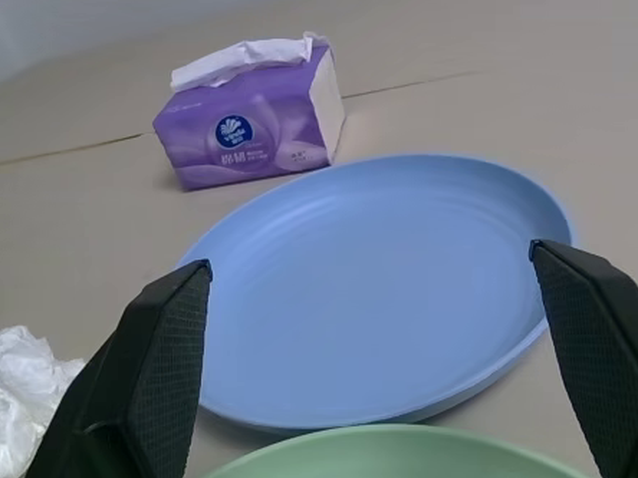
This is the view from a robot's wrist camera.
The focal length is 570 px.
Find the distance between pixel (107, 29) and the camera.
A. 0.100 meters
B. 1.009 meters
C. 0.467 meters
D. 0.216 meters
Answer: B
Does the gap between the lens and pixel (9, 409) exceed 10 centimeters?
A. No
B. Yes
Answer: B
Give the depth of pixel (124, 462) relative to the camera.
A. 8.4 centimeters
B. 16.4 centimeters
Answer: A
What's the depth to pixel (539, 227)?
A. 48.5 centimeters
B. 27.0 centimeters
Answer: B
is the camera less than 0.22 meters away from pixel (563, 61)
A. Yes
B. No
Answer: B
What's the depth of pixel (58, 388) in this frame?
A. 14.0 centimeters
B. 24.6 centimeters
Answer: B
